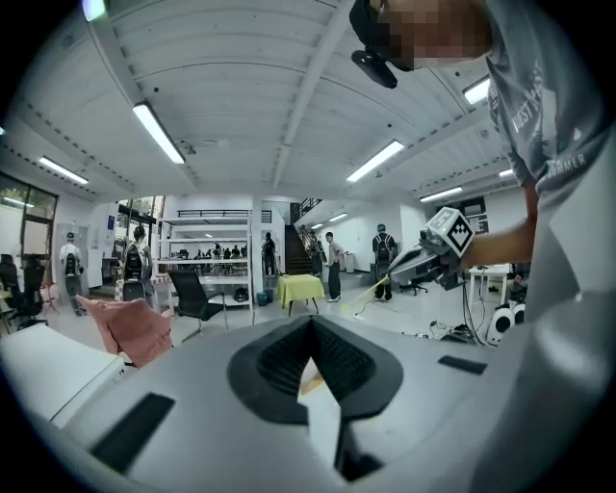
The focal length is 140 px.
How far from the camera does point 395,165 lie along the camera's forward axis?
7.557 ft

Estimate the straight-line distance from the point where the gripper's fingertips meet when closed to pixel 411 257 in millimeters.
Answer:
288

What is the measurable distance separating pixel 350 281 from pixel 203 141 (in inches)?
180.28

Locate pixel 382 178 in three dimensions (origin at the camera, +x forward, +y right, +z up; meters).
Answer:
(3.099, 1.707, 1.603)

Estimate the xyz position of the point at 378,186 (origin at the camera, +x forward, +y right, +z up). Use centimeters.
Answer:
(351.0, 179.5, 157.7)

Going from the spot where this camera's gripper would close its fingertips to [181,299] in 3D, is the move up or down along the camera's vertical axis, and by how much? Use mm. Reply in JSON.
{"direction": "down", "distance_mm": 597}

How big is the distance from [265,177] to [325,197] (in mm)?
1593

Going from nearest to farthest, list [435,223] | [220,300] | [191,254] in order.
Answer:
[435,223], [220,300], [191,254]

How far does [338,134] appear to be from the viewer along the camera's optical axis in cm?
180.4

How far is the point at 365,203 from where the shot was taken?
4.528 meters

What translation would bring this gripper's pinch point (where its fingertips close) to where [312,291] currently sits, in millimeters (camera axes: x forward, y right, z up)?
(2234, 19, -695)

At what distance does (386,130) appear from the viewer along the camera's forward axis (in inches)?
64.57

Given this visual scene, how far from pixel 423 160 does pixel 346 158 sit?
1602 millimetres

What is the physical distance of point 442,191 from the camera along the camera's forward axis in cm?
277.8

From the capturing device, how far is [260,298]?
2850 mm

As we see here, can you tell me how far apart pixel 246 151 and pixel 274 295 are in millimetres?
2953

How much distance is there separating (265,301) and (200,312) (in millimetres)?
1649

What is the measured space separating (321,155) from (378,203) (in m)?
2.603

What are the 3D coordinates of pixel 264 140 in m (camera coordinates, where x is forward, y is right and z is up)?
(1.860, -0.696, 1.588)

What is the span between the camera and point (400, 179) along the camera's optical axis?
308.8cm

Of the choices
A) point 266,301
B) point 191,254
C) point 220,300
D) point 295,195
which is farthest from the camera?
point 191,254

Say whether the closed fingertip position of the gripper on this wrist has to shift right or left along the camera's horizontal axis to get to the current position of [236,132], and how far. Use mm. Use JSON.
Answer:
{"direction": "left", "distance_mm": 1046}

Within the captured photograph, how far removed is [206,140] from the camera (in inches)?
58.06

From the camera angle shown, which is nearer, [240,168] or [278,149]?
[278,149]

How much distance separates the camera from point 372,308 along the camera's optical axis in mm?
2492

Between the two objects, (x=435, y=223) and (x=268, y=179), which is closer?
(x=435, y=223)
